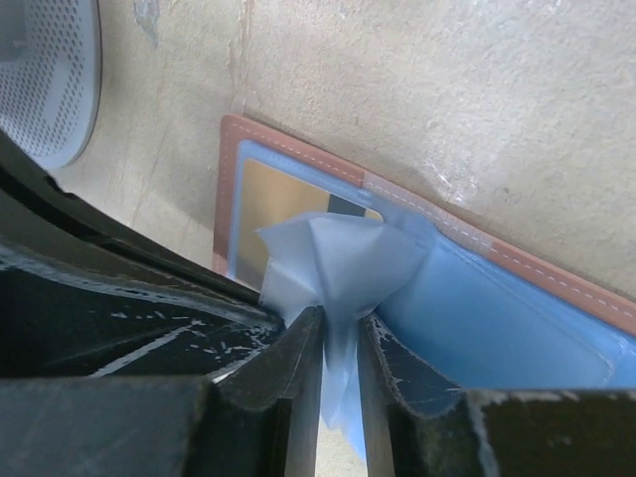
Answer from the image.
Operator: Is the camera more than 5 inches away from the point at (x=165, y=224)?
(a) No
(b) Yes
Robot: b
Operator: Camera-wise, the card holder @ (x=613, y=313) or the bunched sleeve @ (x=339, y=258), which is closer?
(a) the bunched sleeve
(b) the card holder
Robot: b
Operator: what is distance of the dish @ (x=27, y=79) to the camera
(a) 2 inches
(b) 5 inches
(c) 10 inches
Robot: c
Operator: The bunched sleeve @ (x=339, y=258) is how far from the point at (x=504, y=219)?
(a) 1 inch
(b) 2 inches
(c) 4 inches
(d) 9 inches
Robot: b
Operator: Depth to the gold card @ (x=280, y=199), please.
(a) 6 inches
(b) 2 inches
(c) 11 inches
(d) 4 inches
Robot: a
